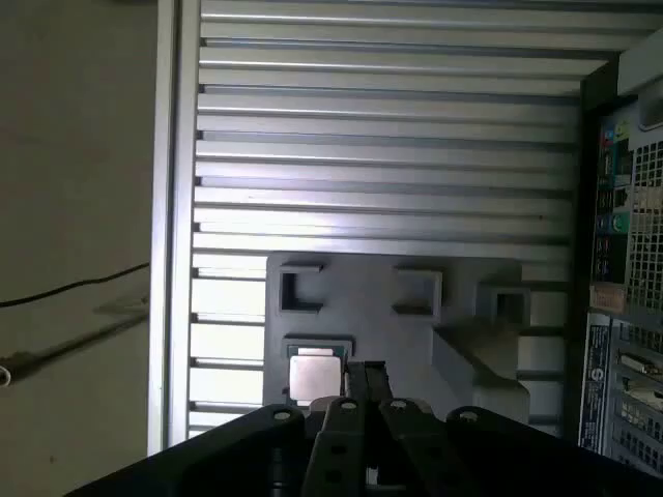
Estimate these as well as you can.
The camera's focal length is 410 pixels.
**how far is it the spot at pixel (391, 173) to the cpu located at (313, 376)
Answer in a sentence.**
The actual distance between the spot at pixel (391, 173) and the cpu located at (313, 376) is close to 0.18 m.

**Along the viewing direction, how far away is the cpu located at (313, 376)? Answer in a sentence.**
From the viewpoint of this photo, the cpu located at (313, 376) is 0.33 m away.

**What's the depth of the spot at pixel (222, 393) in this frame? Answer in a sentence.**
The distance from the camera to the spot at pixel (222, 393) is 0.36 m.

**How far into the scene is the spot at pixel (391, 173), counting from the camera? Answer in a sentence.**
The camera depth at the spot at pixel (391, 173) is 0.35 m.

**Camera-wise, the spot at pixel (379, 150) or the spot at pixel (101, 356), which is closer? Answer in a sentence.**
Looking at the spot at pixel (379, 150) and the spot at pixel (101, 356), what sits nearer the lens is the spot at pixel (379, 150).

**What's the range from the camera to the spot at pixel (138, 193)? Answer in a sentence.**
The range from the camera to the spot at pixel (138, 193) is 1.19 m.

